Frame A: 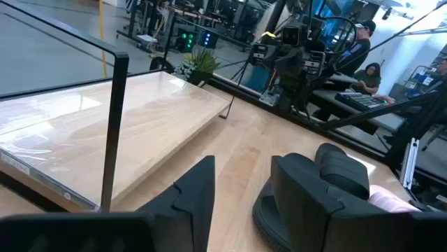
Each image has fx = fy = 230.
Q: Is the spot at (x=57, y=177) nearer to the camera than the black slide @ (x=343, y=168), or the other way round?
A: The spot at (x=57, y=177)
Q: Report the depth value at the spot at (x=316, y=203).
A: 66 millimetres
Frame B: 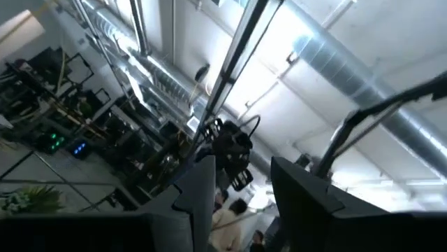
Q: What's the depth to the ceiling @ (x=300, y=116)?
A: 2473 millimetres
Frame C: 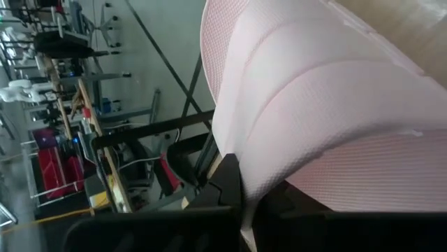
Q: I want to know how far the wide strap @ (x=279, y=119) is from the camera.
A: 84 millimetres
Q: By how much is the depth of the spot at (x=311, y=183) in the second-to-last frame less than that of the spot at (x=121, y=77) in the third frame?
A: 3424 millimetres
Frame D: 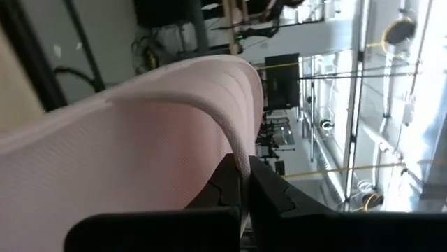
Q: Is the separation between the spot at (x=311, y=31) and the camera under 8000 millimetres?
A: Yes
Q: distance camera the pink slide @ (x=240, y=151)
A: 88 millimetres
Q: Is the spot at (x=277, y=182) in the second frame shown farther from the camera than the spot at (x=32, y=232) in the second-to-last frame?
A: No
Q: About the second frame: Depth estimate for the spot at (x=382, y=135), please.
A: 2109 millimetres
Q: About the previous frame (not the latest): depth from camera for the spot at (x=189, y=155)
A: 425 millimetres
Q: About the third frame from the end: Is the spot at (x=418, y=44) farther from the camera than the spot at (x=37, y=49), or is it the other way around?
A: The spot at (x=37, y=49)
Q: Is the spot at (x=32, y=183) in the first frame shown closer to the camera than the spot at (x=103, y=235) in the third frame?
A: No
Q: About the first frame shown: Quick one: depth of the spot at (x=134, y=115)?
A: 356 millimetres
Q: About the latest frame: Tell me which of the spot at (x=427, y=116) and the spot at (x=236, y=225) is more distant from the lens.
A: The spot at (x=427, y=116)
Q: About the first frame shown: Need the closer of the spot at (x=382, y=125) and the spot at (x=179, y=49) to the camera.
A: The spot at (x=382, y=125)
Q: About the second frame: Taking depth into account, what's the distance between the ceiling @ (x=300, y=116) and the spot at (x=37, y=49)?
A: 3823 millimetres
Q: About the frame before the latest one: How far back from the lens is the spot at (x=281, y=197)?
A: 67 millimetres
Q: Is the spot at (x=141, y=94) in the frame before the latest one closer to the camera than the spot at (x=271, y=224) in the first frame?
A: No
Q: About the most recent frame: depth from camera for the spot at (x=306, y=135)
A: 4142 millimetres
